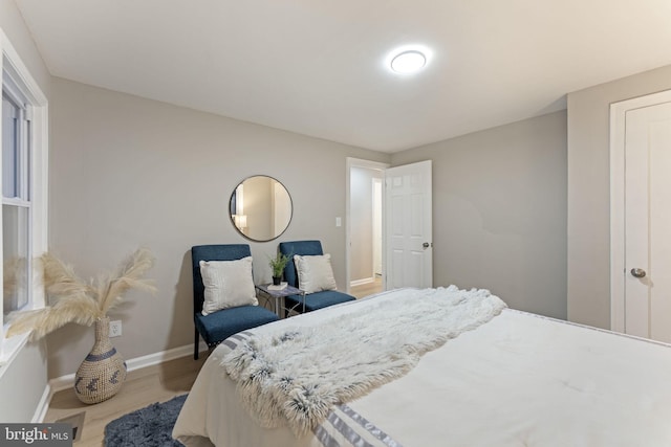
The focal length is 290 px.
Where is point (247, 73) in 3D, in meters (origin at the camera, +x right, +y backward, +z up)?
(-0.62, -2.07, 1.07)

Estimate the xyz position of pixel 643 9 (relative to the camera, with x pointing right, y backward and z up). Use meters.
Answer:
(1.56, -1.47, 1.08)

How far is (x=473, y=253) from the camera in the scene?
11.2ft

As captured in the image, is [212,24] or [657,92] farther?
[657,92]

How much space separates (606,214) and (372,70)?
2074mm

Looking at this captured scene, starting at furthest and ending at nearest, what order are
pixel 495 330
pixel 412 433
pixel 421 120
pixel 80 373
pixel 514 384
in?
1. pixel 421 120
2. pixel 80 373
3. pixel 495 330
4. pixel 514 384
5. pixel 412 433

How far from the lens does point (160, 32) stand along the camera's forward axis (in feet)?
5.39

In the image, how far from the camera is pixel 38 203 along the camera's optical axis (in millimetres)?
1867

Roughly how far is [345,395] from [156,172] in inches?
96.1

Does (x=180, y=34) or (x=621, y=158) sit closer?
(x=180, y=34)

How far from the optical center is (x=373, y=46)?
175 cm

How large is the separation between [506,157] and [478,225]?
31.3 inches

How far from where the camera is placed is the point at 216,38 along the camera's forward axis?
1681 millimetres

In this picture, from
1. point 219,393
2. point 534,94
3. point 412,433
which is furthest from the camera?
point 534,94

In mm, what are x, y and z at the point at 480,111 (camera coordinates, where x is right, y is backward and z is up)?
(1385, -2771, 1070)

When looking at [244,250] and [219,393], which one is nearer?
[219,393]

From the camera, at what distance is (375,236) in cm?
599

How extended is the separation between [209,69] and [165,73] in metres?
0.34

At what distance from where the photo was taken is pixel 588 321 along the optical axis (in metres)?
2.30

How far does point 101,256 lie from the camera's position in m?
2.27

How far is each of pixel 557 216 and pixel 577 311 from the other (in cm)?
92

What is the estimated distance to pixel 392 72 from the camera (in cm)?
204

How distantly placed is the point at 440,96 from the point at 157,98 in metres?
2.40
